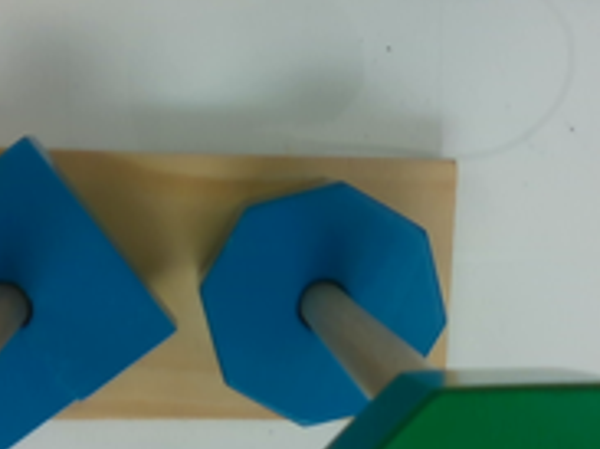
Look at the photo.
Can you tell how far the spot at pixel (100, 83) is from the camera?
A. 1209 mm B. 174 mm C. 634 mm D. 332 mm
D
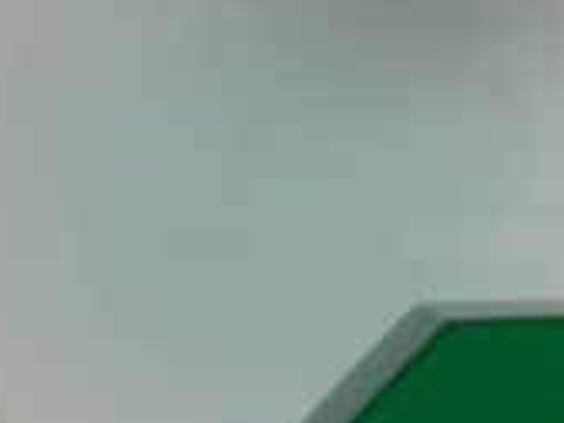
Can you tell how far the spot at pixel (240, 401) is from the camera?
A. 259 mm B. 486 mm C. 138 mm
A
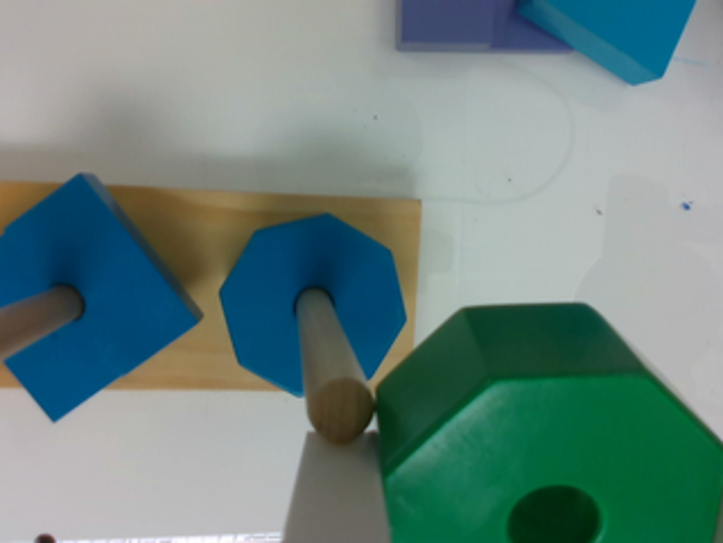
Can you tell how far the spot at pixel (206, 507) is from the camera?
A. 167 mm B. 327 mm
B
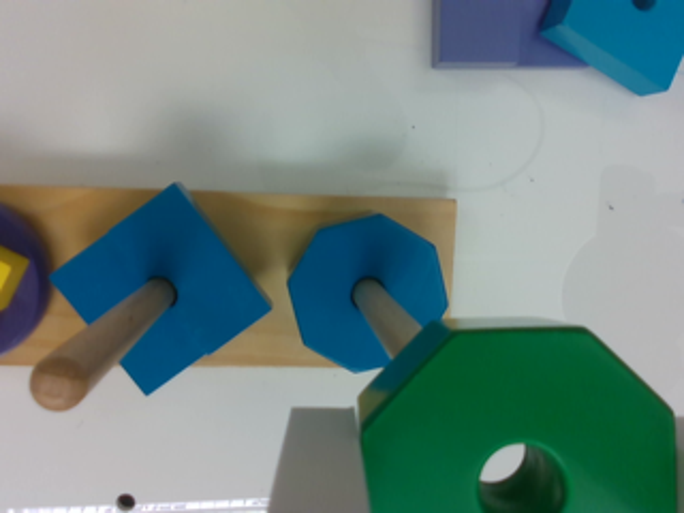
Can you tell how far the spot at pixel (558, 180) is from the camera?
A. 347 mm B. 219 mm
A
